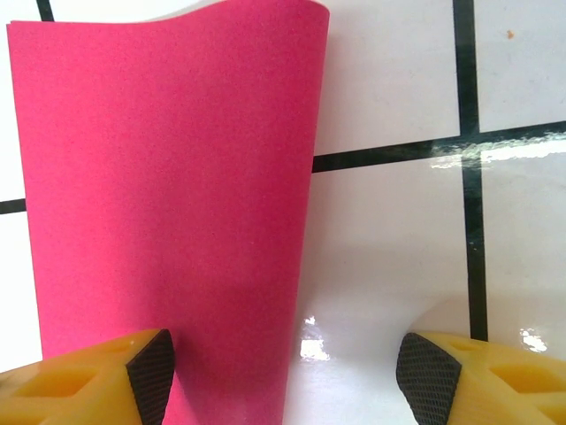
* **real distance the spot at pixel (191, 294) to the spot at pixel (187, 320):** 0.8 cm.
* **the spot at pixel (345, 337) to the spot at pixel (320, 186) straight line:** 4.1 cm.
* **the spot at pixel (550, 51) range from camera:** 6.9 cm.
